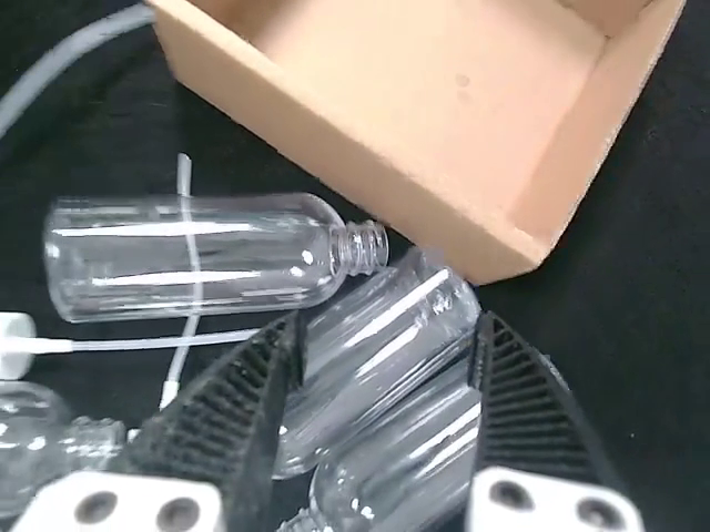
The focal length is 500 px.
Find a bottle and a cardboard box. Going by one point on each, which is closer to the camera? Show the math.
Bottle: at (171, 255), depth ≈ 17.7 cm
Cardboard box: at (464, 119), depth ≈ 22.7 cm
Comparison: 17.7 < 22.7
Answer: bottle
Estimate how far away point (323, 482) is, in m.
0.18
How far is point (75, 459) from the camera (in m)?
0.17
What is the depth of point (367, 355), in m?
0.19
